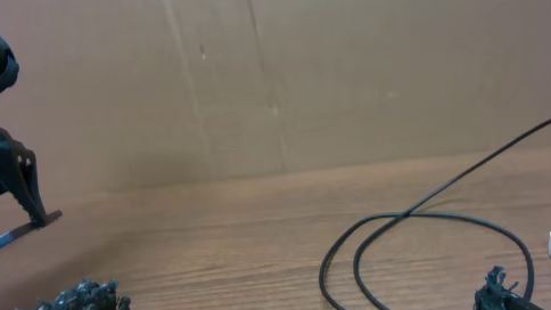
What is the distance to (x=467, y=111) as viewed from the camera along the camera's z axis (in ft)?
1.842

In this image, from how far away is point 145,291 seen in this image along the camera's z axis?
43.7 cm

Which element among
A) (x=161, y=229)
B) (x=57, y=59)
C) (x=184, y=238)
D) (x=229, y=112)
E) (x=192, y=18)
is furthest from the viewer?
(x=57, y=59)

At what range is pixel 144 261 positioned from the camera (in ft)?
1.636

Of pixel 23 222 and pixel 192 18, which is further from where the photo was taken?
pixel 23 222

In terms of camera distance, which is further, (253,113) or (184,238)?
(253,113)

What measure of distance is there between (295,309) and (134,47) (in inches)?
20.57

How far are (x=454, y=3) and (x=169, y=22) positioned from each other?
44.5cm

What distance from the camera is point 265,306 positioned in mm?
370

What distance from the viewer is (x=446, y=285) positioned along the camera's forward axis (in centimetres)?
33.8

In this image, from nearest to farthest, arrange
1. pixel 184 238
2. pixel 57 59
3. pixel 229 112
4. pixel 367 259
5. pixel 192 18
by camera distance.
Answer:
pixel 367 259, pixel 184 238, pixel 192 18, pixel 229 112, pixel 57 59

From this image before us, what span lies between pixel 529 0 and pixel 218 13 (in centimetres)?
45.6

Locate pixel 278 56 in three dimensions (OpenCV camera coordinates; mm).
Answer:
(6, -159, 604)

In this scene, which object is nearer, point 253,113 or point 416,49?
point 416,49

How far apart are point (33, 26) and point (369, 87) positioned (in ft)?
1.984

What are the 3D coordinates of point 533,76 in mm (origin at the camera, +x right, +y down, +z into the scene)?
(381, -115, 522)

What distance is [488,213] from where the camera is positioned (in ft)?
1.383

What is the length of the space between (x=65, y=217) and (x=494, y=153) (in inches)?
29.69

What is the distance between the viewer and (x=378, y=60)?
56.8 cm

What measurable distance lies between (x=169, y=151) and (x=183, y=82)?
13.9 cm

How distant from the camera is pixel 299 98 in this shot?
2.035 ft

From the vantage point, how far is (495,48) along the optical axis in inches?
20.53

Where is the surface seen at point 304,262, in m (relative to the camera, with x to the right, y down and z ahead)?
(0.034, 0.123, 0.418)
